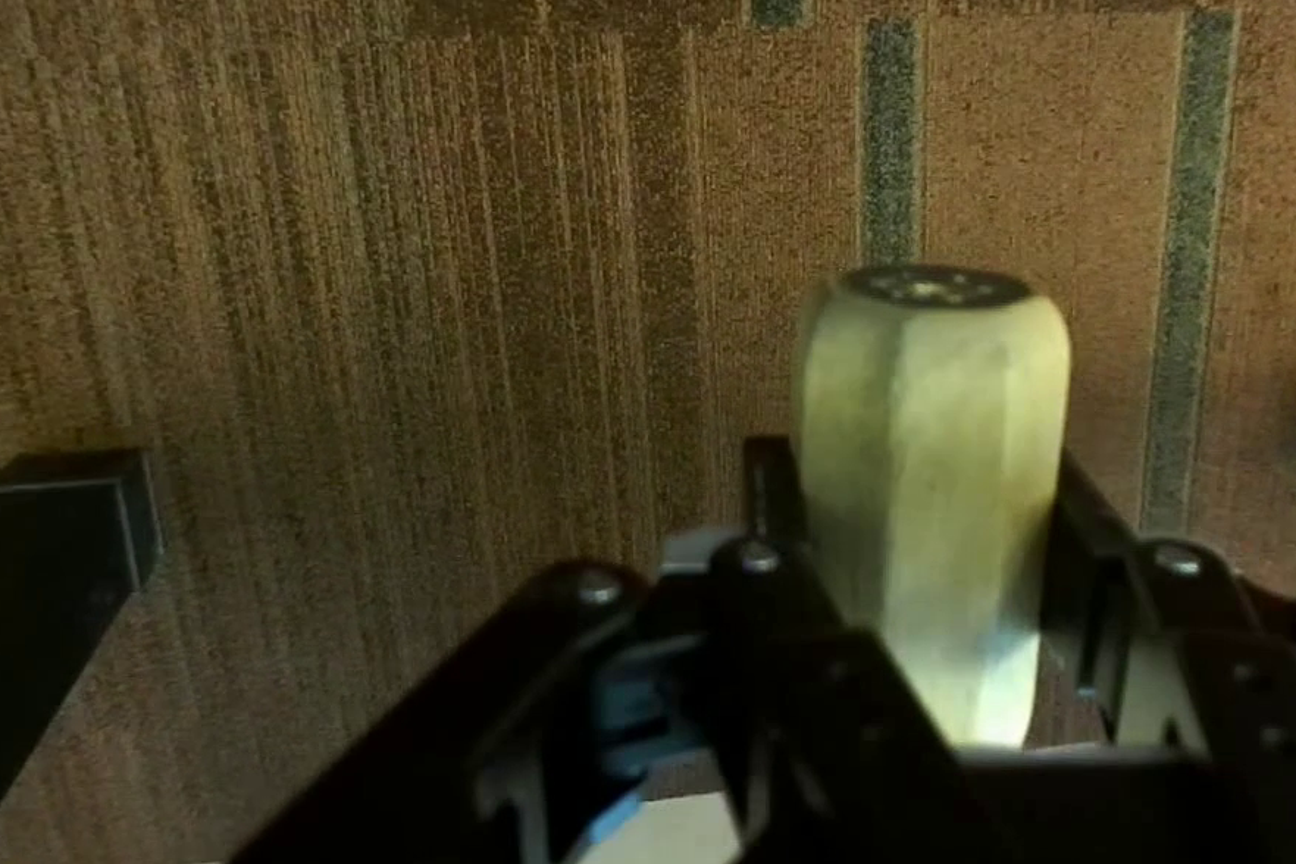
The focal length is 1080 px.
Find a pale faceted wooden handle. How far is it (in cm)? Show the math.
Position in the image: (933, 341)
Edges: (803, 488), (1048, 516)
Apparent size = √((1048 − 803)² + (516 − 488)²) = 247 px
Real size ≈ 3.2 cm
Depth = focal length × real size ÷ apparent size = 1080 × 3.2 ÷ 247 = 14.0 cm
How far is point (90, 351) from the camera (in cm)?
89.0
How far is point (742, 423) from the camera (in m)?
1.04
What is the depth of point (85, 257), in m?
0.87
